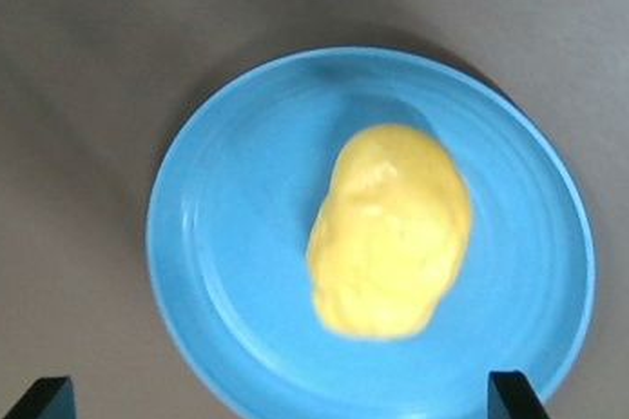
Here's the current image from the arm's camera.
The potato located at column 390, row 229 measures 0.059 m across.
Measured along its longest side, the potato located at column 390, row 229 is about 0.087 m.
Relative to the camera, the potato located at column 390, row 229 sits at a depth of 0.270 m.
